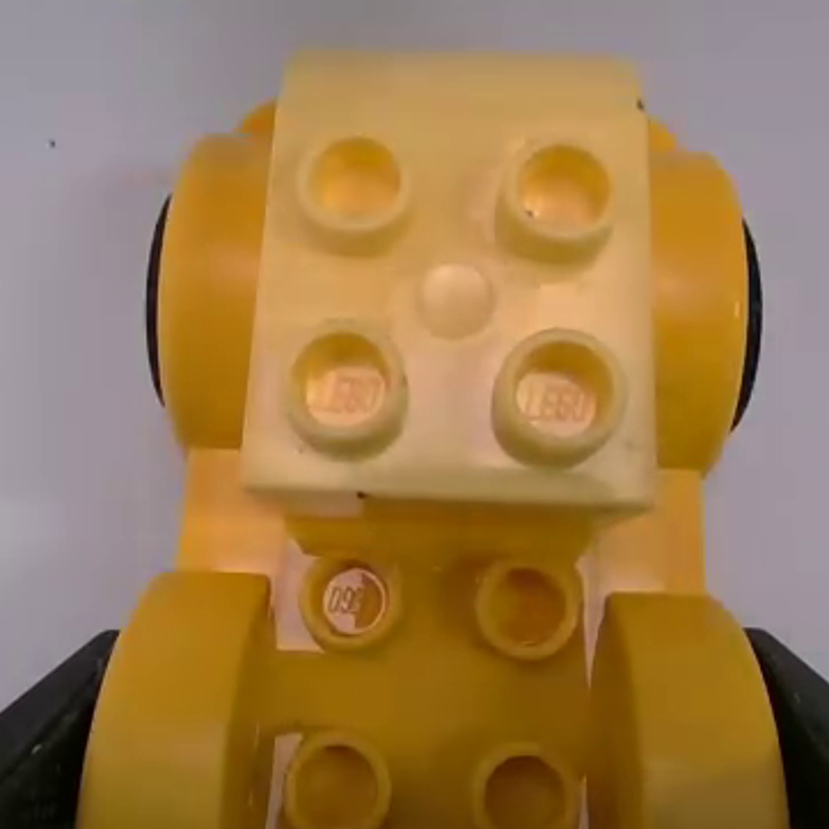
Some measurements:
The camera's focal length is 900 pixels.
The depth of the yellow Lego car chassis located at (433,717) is 3.1 inches.
